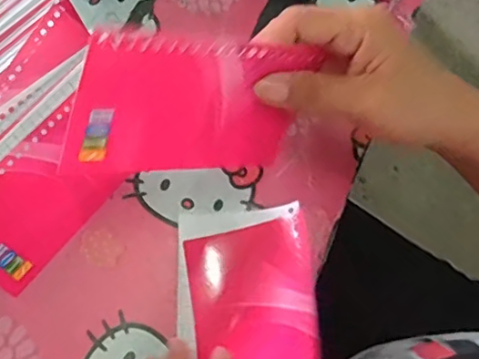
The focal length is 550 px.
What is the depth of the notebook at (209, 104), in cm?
28.2
